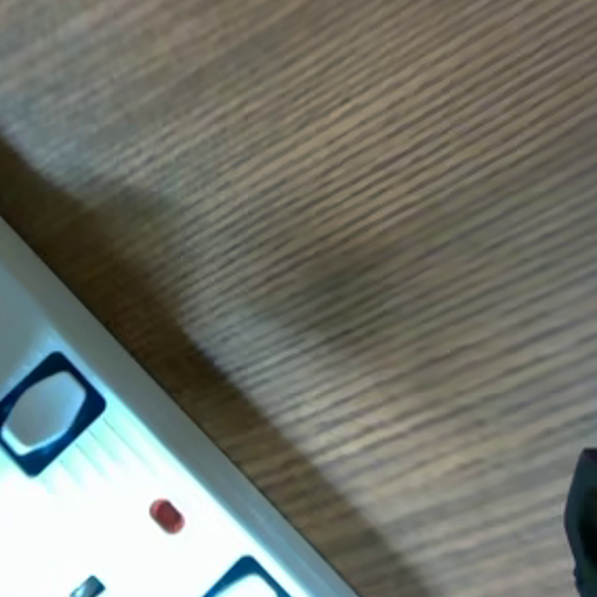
Side to side, the width of the switch at (45,413) is about 1.1 cm.
Taking its longest dimension, the switch at (45,413) measures about 2.0 cm.
